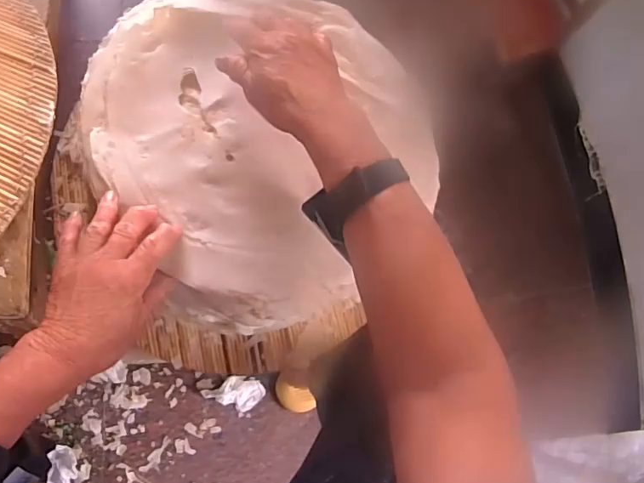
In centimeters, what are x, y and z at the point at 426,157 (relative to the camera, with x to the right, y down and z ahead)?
(11.5, -8.5, 54.9)

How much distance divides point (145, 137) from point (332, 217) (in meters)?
0.187

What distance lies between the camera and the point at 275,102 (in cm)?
39.9

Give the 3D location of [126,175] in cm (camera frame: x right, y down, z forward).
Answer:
(-17.0, -5.7, 43.1)

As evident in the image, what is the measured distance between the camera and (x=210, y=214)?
0.453 meters

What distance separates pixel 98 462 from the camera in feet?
2.373

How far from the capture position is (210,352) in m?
0.571

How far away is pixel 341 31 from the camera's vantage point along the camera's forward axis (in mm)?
547

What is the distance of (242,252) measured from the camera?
457 mm

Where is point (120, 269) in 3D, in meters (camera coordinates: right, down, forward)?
(-0.150, 0.023, 0.372)

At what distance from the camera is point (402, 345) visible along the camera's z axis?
32.6 centimetres

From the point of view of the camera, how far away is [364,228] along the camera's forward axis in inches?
14.25

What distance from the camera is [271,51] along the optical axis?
40.4cm
